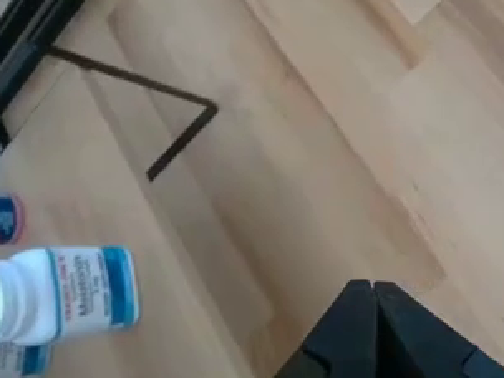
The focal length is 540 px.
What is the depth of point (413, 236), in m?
0.399
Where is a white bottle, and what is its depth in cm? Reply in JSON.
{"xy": [48, 295], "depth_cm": 27.5}
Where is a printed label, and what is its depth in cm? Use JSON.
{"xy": [92, 271], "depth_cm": 30.0}
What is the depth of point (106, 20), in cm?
57.3
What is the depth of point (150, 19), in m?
0.543
